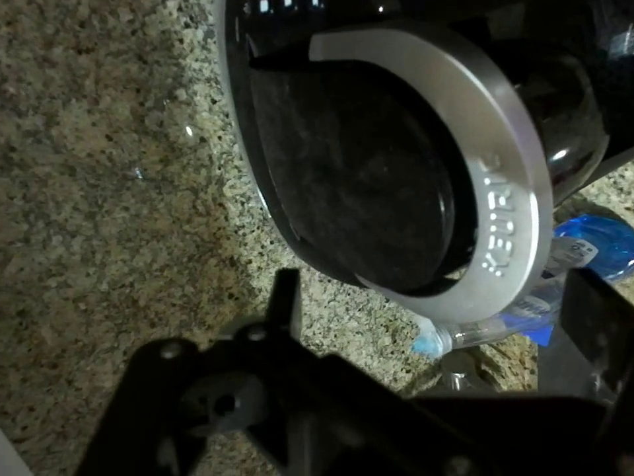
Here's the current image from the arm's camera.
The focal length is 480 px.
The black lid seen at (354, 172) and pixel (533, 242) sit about 82 millimetres from each other.
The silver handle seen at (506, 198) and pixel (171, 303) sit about 459 millimetres from each other.
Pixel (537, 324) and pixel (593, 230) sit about 113 millimetres from each other.
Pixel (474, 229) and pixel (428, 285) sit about 44 millimetres from each other.
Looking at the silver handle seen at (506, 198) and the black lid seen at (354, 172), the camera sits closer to the silver handle.
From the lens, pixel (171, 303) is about 552 millimetres away.
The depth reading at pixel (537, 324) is 438 millimetres.
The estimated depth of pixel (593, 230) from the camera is 462 millimetres.
